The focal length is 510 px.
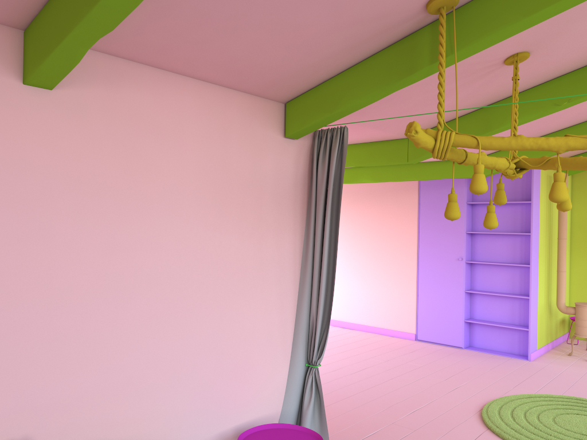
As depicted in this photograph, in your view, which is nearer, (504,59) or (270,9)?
(270,9)

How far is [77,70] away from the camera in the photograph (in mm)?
2861

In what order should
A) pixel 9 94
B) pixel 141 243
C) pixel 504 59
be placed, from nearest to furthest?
pixel 9 94
pixel 141 243
pixel 504 59

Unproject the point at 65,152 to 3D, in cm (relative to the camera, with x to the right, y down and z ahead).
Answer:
(-126, -41, 282)

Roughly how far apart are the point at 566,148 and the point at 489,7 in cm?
98

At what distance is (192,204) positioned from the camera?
11.4ft

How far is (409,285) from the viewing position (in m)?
8.76

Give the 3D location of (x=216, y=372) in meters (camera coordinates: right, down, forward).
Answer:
(-0.56, 1.06, 3.66)

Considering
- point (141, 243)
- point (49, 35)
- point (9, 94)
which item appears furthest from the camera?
point (141, 243)

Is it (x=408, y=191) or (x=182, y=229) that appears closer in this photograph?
(x=182, y=229)

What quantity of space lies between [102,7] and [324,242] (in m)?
2.51

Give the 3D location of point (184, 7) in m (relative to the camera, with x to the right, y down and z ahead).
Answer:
(-0.58, -1.16, 2.70)

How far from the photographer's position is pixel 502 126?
4.98 meters

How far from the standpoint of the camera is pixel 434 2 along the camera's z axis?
9.89 feet

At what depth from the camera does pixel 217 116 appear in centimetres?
363

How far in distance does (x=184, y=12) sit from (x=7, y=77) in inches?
37.9

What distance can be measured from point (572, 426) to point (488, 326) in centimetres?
325

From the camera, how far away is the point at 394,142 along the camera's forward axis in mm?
5770

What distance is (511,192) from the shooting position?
7.88 metres

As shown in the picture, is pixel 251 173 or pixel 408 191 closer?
pixel 251 173

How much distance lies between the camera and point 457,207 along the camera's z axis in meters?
3.25

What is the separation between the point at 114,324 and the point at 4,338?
0.61 m

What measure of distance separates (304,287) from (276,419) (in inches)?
43.0
